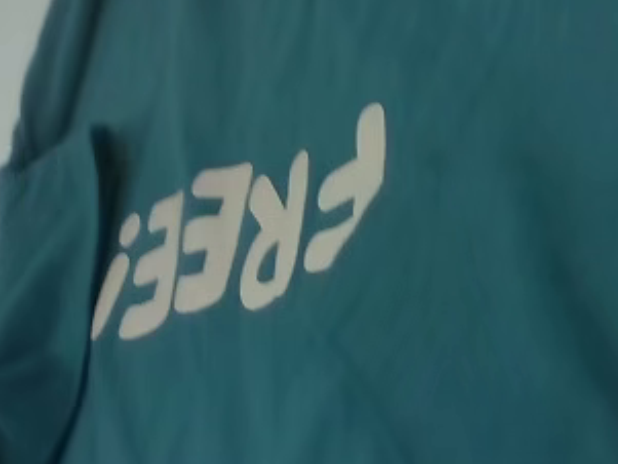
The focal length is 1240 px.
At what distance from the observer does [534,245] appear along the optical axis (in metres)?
0.284

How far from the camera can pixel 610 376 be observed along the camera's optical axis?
254 millimetres

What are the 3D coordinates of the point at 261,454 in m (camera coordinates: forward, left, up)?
(0.348, 0.013, -0.063)

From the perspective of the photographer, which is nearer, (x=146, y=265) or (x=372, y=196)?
(x=372, y=196)

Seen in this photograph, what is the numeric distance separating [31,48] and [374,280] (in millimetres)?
433

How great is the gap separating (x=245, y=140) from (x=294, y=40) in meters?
0.039

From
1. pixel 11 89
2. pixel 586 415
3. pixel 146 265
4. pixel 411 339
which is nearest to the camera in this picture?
pixel 586 415

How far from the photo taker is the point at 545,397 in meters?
0.265

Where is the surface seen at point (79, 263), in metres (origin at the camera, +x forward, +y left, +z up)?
(0.504, 0.093, -0.013)

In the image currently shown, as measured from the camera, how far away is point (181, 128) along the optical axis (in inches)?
18.81

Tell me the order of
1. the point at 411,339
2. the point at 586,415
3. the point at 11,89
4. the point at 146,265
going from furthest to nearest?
1. the point at 11,89
2. the point at 146,265
3. the point at 411,339
4. the point at 586,415

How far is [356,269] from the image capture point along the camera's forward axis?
34.3 cm

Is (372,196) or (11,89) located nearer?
(372,196)

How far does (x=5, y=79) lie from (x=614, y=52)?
50.9 centimetres

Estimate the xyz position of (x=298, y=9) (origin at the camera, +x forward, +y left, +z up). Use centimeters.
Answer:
(43.6, 0.4, 7.8)

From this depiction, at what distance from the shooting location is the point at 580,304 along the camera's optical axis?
0.266 metres

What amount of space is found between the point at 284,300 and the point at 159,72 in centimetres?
18.9

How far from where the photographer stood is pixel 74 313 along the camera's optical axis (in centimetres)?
49.1

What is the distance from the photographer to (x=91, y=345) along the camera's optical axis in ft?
1.574

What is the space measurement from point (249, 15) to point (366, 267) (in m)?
0.162

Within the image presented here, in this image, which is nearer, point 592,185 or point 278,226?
point 592,185

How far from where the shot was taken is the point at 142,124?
52.0cm

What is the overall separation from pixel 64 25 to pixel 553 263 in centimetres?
40.8
